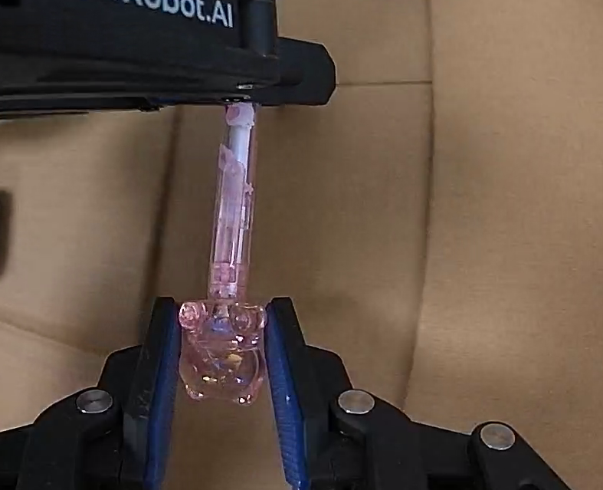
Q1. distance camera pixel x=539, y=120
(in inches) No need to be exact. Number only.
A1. 6

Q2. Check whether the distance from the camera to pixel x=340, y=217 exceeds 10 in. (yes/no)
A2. No

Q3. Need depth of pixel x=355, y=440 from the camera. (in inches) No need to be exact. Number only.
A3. 3

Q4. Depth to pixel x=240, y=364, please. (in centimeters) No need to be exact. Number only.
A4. 12

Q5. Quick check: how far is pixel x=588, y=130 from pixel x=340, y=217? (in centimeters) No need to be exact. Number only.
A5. 9

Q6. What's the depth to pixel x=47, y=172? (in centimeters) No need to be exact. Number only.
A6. 19

